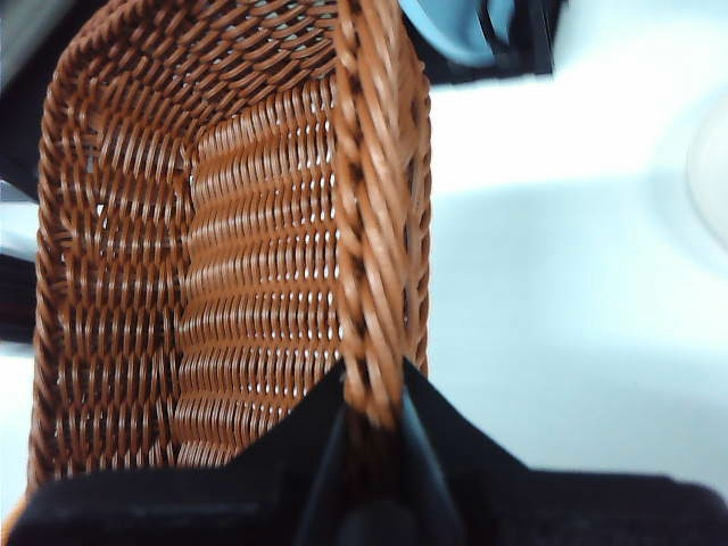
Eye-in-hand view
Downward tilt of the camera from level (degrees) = 50
